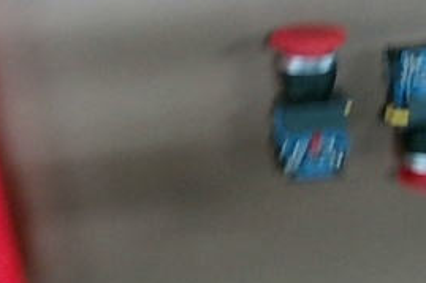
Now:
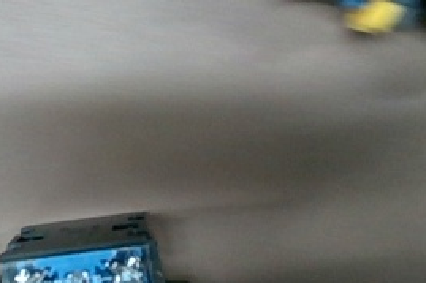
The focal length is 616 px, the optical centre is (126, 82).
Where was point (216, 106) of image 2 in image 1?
out of view
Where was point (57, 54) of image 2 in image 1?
out of view
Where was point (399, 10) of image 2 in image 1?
out of view
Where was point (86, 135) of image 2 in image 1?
out of view
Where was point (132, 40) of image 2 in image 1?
out of view
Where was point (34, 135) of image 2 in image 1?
out of view
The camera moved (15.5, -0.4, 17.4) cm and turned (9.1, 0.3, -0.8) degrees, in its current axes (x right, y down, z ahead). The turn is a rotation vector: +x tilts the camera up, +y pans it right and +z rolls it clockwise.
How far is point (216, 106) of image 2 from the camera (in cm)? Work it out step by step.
Same point in image 1: out of view, so can't triangulate
Depth ≈ 15.9 cm
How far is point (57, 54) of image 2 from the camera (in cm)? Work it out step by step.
Same point in image 1: out of view, so can't triangulate
Depth ≈ 15.8 cm
